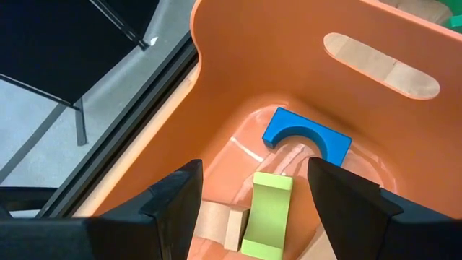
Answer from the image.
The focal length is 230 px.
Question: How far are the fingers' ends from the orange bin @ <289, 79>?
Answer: about 100 mm

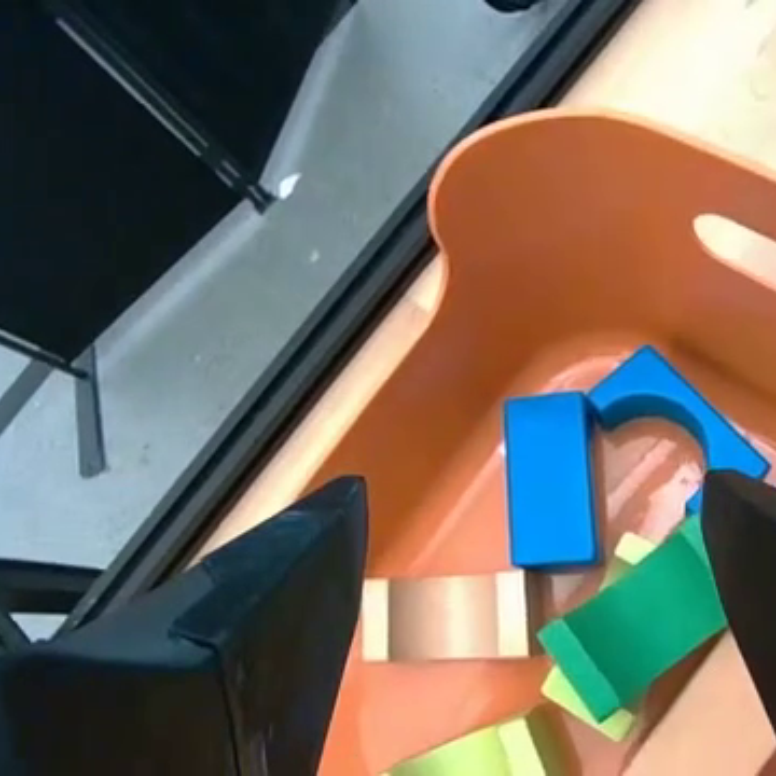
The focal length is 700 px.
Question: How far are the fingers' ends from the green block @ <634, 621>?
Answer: about 119 mm

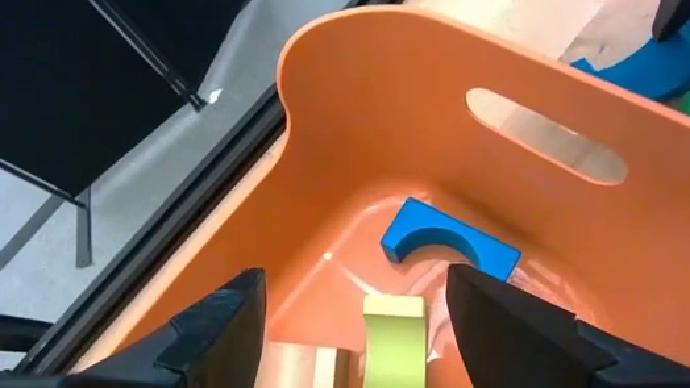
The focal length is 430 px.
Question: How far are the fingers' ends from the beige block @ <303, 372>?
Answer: about 116 mm

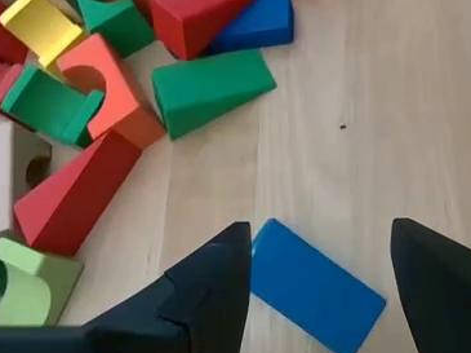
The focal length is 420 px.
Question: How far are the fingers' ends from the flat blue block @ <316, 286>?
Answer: about 69 mm

